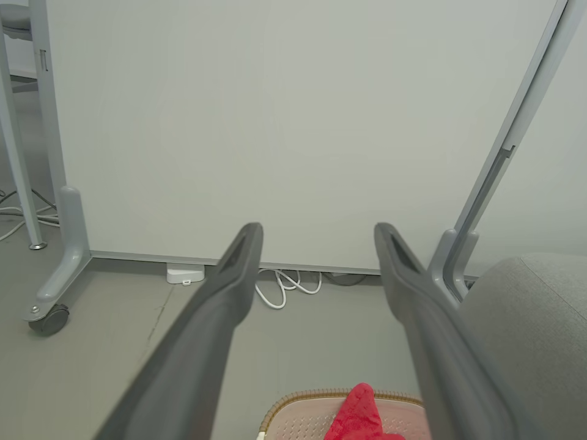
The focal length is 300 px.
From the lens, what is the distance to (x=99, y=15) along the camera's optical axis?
530 millimetres

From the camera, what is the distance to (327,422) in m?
0.46

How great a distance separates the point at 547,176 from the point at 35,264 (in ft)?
4.51

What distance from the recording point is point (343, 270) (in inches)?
33.73

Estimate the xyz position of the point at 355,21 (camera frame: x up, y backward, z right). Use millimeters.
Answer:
(383, -547, 119)

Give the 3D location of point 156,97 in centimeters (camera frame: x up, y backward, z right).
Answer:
(23.9, -60.1, -26.5)

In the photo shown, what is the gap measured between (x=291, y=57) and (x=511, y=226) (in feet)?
2.56

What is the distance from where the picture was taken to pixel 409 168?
2.324 ft

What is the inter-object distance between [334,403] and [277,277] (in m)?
0.46

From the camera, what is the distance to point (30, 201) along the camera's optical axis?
0.81m

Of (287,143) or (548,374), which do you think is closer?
(548,374)

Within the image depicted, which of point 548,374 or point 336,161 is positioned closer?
point 548,374

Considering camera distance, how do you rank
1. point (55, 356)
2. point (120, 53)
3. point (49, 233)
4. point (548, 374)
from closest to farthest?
point (548, 374), point (120, 53), point (55, 356), point (49, 233)

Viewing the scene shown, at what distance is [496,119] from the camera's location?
65.7 centimetres

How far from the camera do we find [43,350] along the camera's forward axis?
2.019 feet

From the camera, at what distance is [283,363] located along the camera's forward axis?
2.156 feet

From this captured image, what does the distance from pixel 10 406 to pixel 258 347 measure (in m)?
0.43

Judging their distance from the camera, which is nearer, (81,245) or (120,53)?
(120,53)

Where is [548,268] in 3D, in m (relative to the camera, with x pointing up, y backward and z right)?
(-0.092, -0.495, 0.472)

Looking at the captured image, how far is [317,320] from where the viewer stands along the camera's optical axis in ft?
2.54

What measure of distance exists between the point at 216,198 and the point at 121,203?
0.21 metres

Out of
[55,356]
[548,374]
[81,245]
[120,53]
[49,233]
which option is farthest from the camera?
[49,233]

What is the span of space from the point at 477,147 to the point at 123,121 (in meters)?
0.80
